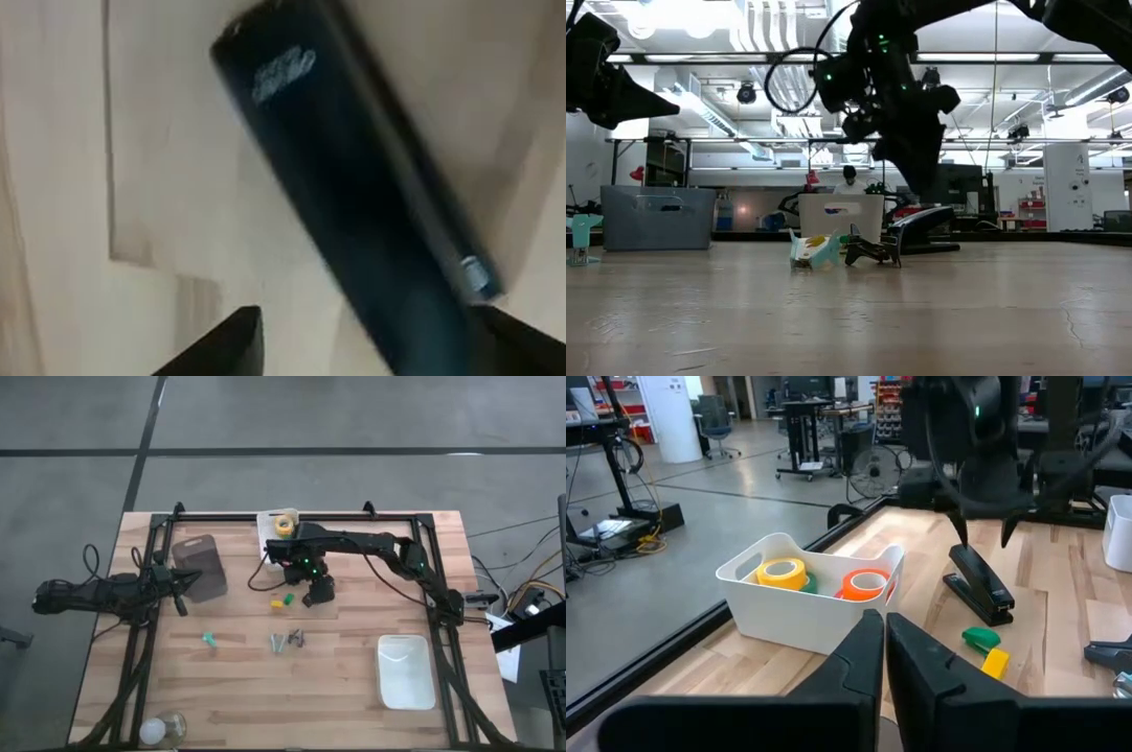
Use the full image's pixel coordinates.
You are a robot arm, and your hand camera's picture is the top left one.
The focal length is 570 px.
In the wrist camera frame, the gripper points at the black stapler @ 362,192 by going up.
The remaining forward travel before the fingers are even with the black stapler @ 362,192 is 3.6 cm.
